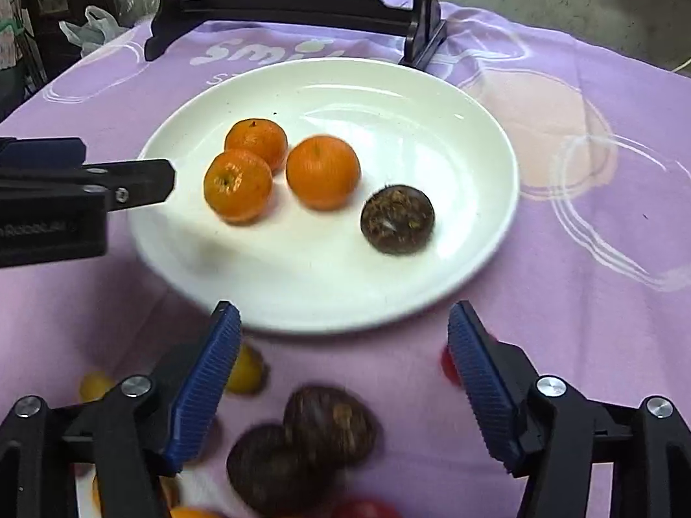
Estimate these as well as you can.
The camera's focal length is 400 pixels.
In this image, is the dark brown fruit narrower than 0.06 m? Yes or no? Yes.
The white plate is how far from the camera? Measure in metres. 0.275 m.
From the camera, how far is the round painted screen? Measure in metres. 0.415 m.
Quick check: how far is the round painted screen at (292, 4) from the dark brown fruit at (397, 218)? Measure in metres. 0.322 m.
